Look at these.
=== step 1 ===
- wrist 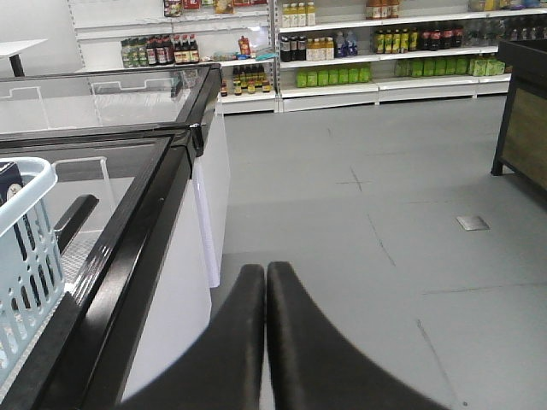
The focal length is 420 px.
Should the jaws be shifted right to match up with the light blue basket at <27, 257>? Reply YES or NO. NO
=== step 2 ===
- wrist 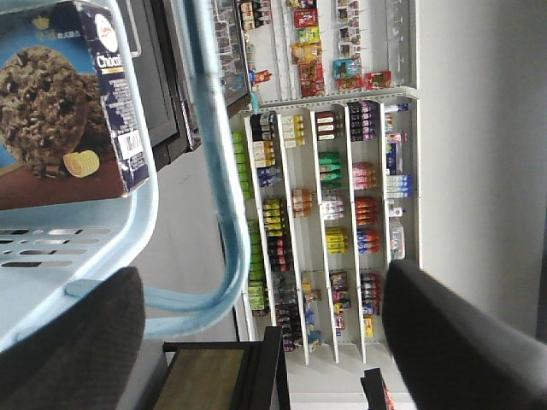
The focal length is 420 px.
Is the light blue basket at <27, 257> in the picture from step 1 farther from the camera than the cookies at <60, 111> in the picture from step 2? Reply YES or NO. YES
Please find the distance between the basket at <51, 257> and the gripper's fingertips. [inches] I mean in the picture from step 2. 7 inches
